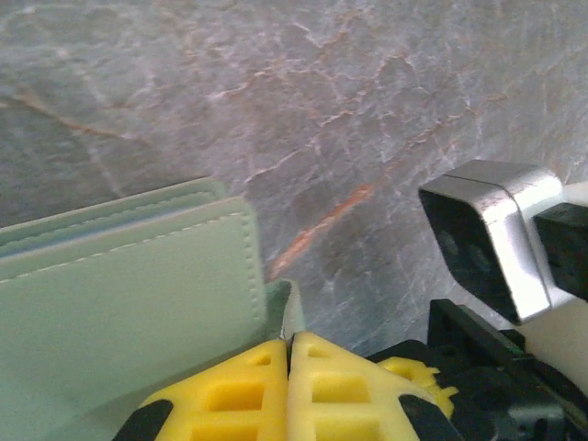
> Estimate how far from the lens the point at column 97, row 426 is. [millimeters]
It's roughly 88 millimeters from the lens.
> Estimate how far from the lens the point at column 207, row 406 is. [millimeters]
It's roughly 64 millimeters from the lens.
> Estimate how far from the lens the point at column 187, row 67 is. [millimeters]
It's roughly 95 millimeters from the lens.
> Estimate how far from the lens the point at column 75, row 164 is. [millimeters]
It's roughly 84 millimeters from the lens.
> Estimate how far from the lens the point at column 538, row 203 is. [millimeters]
It's roughly 93 millimeters from the lens.
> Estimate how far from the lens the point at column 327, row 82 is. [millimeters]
It's roughly 122 millimeters from the lens.
